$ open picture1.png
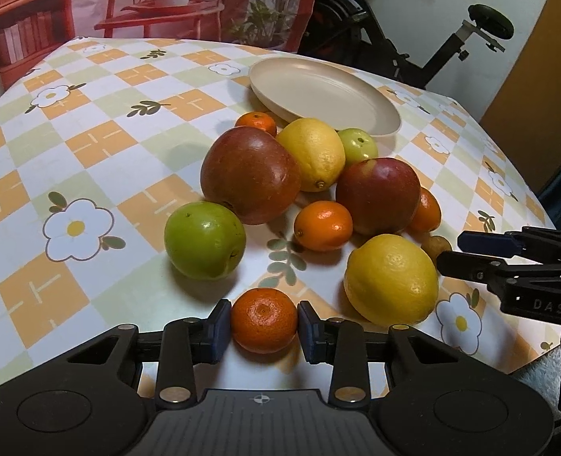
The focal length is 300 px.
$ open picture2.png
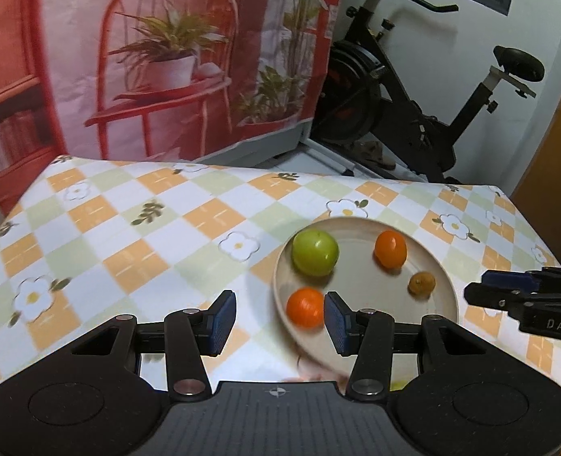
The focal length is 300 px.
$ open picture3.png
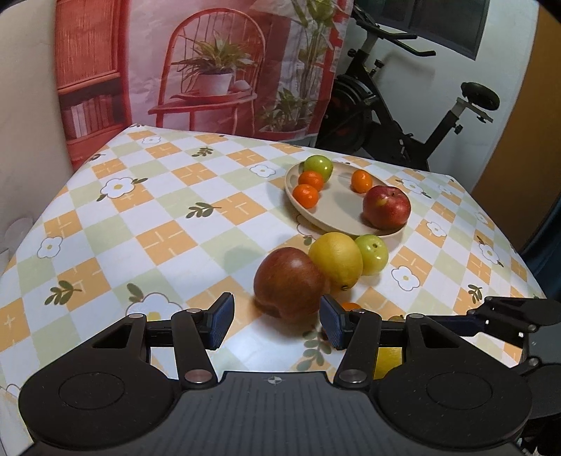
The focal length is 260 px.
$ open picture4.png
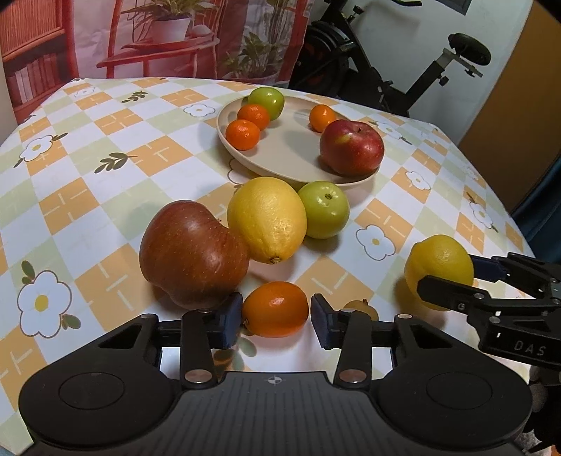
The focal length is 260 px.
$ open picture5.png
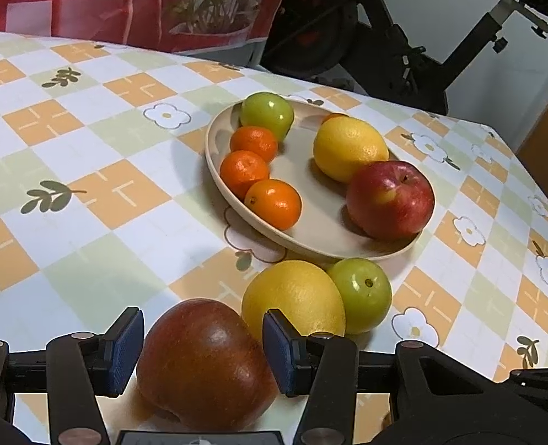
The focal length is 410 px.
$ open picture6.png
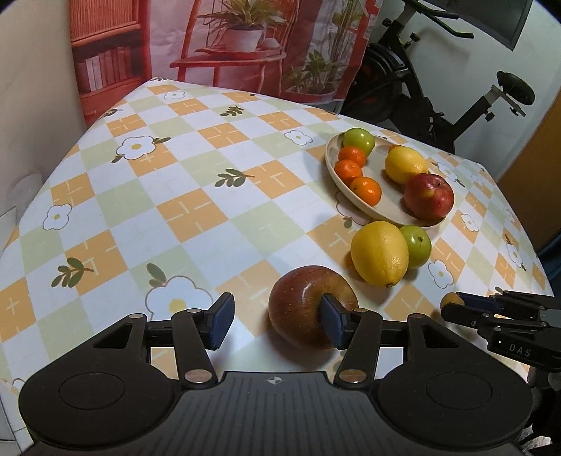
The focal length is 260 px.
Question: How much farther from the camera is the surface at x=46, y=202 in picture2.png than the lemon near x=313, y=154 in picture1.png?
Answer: 11.5 centimeters

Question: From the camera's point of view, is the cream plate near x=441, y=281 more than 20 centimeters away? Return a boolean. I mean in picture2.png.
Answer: True

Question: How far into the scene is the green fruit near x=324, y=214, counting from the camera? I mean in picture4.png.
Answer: 19.7 centimeters

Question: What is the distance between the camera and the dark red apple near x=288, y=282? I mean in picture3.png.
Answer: 21.1 centimeters

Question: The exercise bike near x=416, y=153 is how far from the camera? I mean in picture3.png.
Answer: 115.2 centimeters

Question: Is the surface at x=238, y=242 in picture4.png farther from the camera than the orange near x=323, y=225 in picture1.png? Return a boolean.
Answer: False

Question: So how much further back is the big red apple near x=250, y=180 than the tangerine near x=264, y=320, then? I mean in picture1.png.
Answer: 4.2 centimeters

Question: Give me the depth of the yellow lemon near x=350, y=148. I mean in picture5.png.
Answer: 33.2 centimeters

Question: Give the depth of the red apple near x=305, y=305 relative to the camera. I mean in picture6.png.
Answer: 15.8 centimeters

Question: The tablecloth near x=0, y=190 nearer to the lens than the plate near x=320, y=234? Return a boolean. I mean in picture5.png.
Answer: True

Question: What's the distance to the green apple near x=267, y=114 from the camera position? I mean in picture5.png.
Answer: 34.6 centimeters

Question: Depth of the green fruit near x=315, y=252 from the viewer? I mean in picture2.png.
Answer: 28.5 centimeters

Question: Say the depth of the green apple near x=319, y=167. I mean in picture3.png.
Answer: 40.0 centimeters

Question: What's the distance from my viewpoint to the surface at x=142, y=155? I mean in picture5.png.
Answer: 31.9 centimeters

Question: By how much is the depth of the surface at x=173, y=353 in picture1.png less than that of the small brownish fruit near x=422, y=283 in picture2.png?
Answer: 21.6 centimeters

